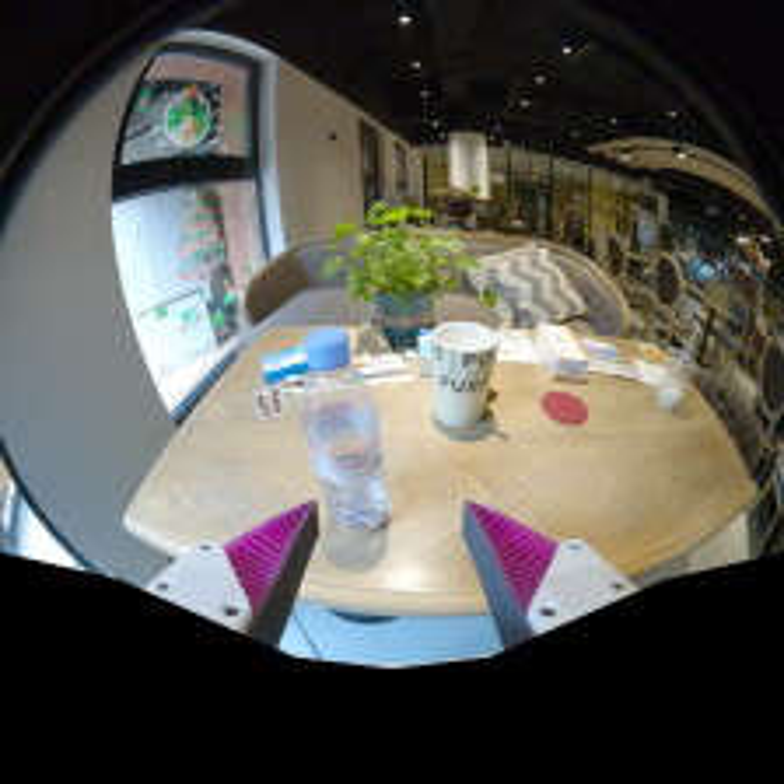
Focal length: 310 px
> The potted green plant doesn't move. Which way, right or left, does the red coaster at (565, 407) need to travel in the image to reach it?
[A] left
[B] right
A
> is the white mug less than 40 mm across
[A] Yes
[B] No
B
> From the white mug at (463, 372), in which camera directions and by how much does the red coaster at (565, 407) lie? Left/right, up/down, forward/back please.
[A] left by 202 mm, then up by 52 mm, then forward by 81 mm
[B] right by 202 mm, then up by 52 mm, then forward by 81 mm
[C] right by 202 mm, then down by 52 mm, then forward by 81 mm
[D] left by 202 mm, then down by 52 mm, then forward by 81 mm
C
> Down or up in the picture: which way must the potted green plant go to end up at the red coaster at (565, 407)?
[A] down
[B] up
A
